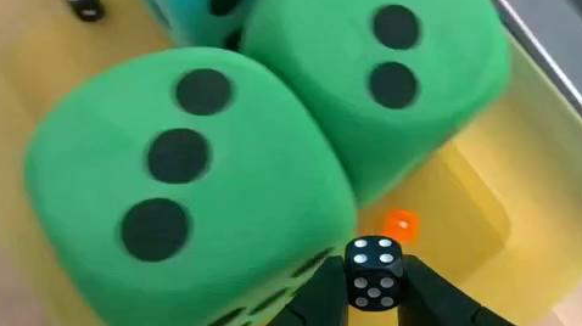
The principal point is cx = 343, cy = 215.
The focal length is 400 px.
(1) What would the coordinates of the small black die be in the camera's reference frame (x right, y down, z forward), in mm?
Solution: (8, 15, 96)
